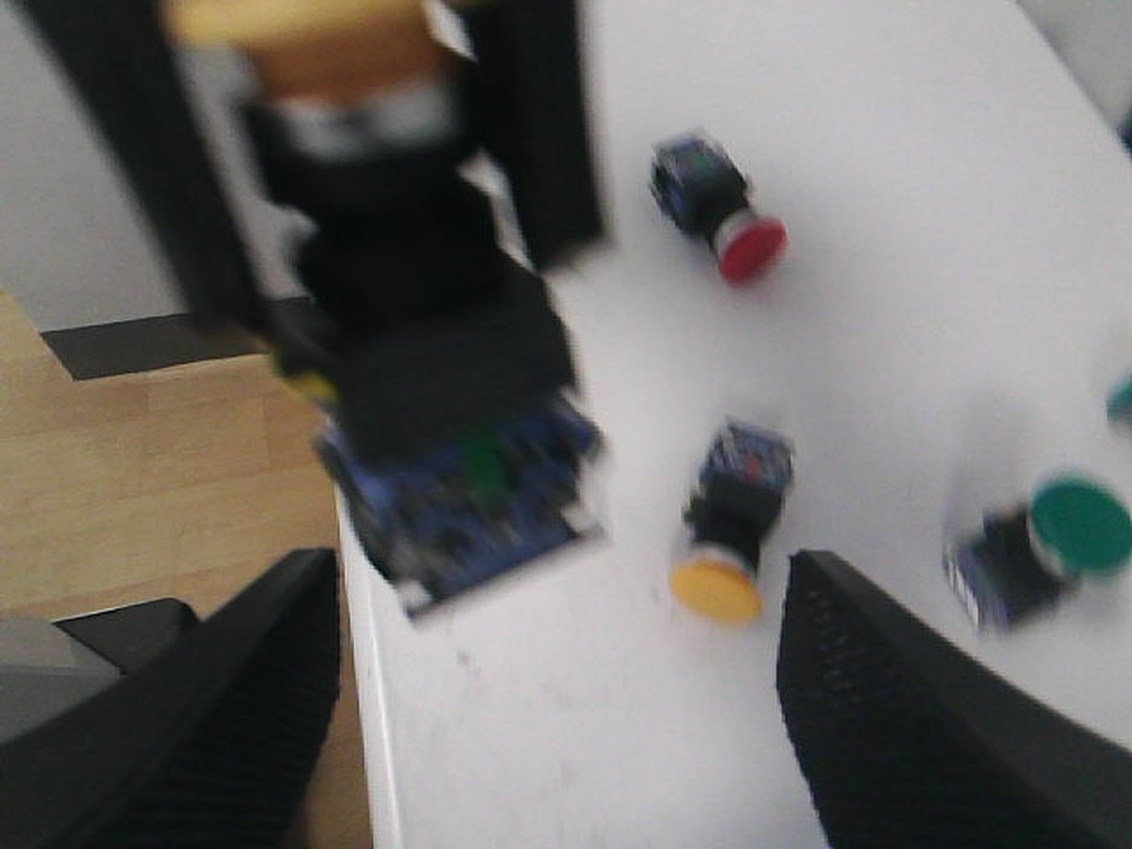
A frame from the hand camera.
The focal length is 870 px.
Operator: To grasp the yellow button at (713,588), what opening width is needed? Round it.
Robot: 4 centimeters
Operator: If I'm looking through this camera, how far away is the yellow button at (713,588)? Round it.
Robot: 36 centimeters
